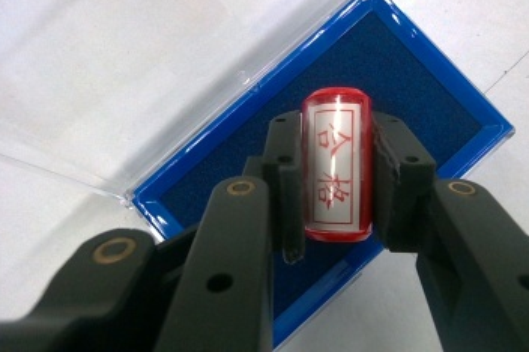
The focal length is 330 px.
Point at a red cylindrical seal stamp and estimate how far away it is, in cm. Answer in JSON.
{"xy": [335, 107], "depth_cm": 10.2}
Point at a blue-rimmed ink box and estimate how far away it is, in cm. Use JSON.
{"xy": [370, 53], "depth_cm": 13.2}
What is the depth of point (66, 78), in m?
0.146
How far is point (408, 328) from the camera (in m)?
0.139
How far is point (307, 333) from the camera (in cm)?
13.9
